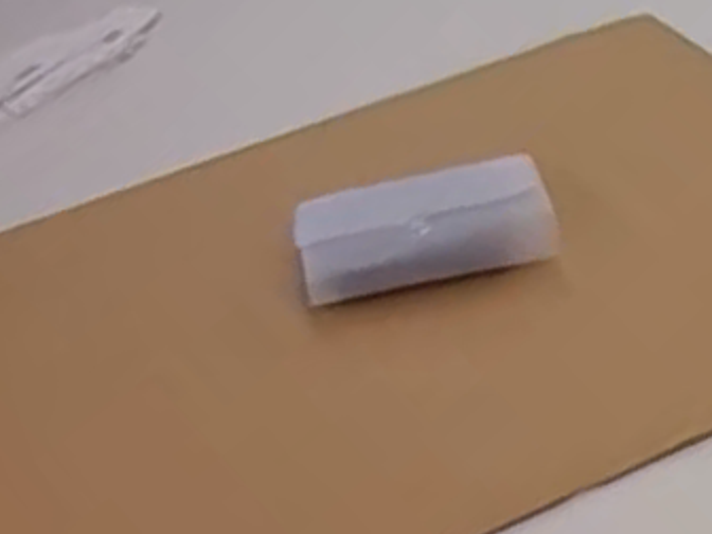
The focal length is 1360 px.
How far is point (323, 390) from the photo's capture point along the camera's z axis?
71.9cm

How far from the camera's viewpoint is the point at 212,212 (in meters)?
0.804

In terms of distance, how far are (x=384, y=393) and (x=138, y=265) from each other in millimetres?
174

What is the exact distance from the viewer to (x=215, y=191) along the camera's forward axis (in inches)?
32.42

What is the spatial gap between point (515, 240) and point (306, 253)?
0.372 ft

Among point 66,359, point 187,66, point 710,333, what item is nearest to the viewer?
point 710,333

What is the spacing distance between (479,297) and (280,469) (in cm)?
13.8

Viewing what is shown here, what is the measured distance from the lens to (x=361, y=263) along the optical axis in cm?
72.7

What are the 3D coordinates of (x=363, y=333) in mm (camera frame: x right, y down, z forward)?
(4, 36, 725)

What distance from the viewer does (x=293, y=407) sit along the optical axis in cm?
72.0

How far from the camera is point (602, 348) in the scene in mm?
690

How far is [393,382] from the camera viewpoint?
71.3 cm

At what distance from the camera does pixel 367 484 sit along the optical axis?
2.315 ft

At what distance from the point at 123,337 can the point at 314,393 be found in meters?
0.120

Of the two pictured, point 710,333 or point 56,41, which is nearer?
point 710,333

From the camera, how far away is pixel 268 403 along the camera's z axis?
2.370 ft

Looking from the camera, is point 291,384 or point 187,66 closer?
point 291,384

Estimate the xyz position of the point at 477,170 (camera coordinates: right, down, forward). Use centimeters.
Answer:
(6.8, -5.4, 75.6)

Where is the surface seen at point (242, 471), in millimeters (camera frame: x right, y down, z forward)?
(-59, 107, 718)

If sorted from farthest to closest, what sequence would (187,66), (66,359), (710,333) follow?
(187,66), (66,359), (710,333)

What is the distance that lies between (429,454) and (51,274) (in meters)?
0.258

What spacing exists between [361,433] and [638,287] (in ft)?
0.535
